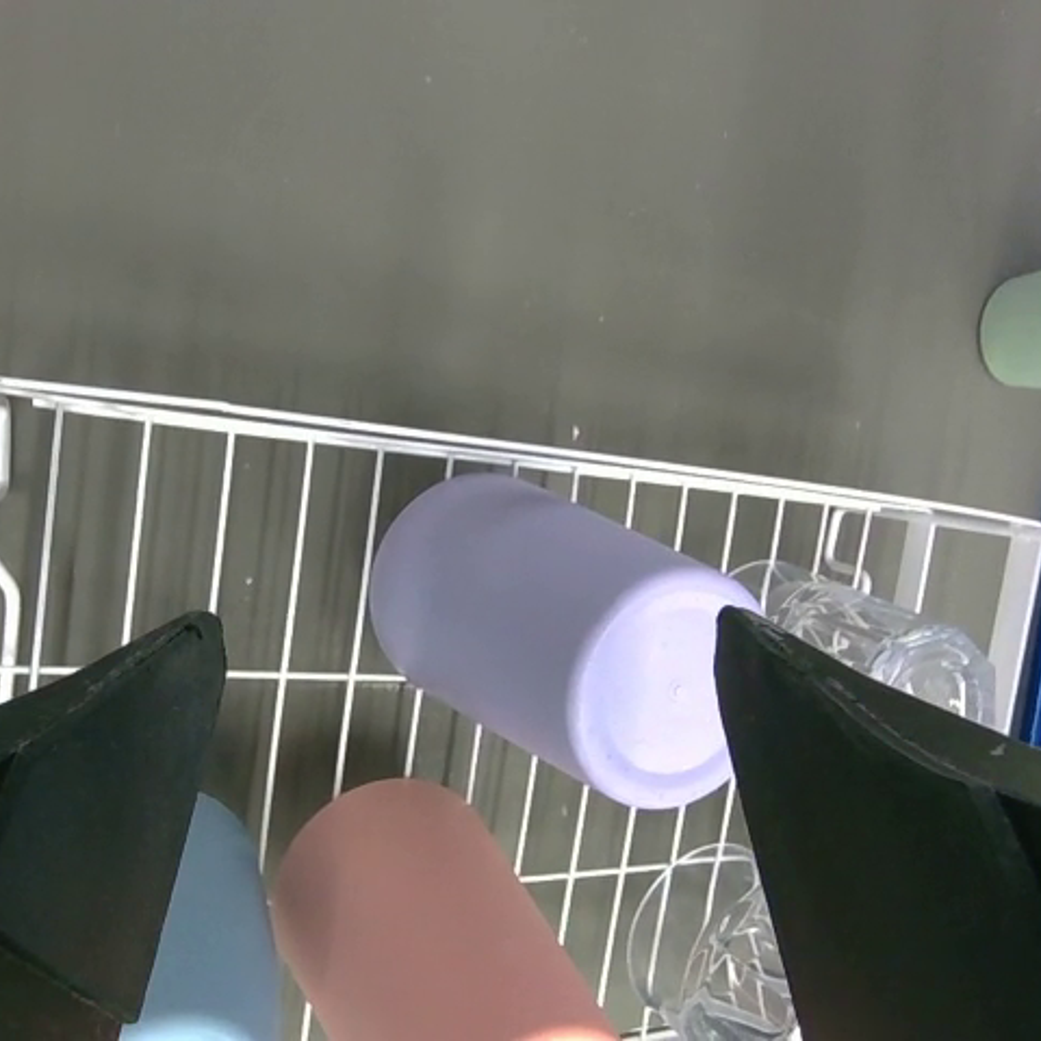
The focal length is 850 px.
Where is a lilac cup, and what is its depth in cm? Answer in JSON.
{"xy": [532, 612], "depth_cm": 21.4}
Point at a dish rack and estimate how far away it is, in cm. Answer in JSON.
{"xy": [55, 519], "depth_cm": 30.6}
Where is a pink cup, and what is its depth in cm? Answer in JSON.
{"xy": [413, 933], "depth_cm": 23.9}
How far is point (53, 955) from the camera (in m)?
0.092
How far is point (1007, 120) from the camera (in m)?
0.456
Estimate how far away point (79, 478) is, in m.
0.307
